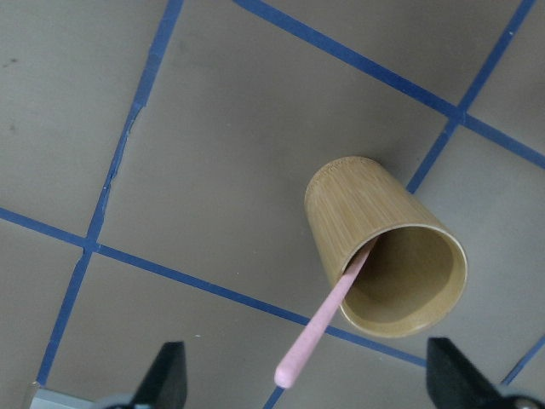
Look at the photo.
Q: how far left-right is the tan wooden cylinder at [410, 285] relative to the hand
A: right by 3.2 inches
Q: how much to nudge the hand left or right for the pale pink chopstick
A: left by 0.2 inches
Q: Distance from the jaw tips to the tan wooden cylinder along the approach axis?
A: ~4.5 inches
